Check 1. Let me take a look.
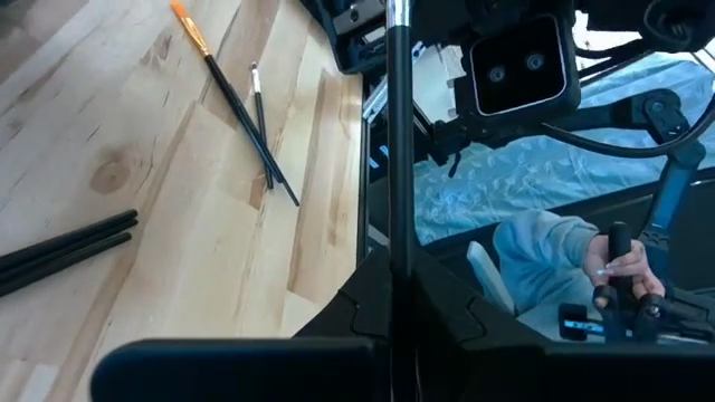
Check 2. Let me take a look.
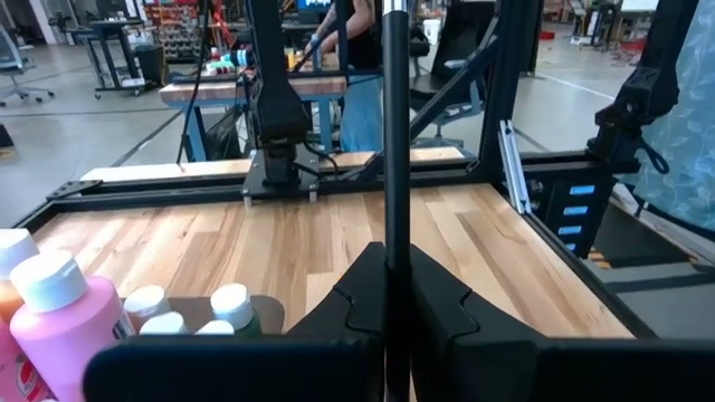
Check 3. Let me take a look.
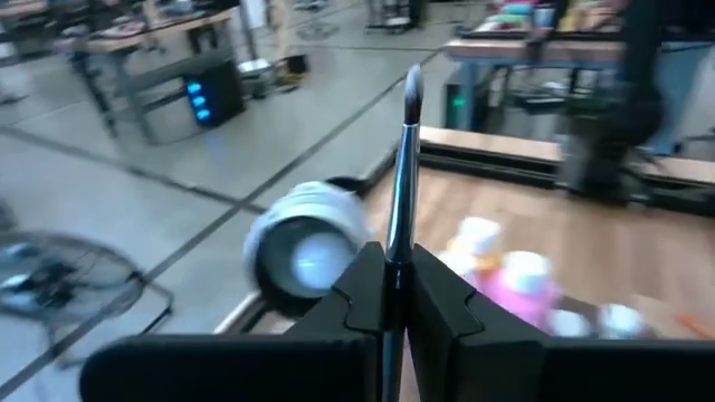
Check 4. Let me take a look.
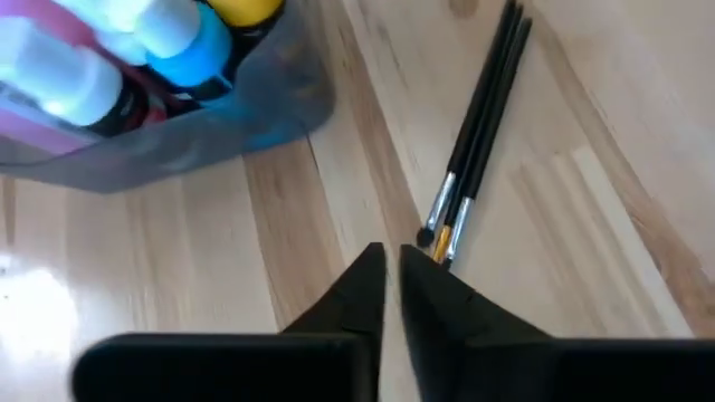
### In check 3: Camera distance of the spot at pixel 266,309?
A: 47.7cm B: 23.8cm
A: 47.7cm

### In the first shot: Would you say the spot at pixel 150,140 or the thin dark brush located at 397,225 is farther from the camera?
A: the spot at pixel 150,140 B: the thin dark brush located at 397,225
A: the spot at pixel 150,140

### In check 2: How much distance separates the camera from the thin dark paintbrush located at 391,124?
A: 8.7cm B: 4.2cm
A: 8.7cm

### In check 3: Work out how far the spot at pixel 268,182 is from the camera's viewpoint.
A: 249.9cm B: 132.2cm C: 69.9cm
A: 249.9cm

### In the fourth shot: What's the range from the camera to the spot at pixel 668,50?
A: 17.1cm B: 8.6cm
A: 17.1cm

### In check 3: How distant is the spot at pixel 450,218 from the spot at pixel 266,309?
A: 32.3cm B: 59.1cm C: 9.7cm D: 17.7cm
A: 32.3cm

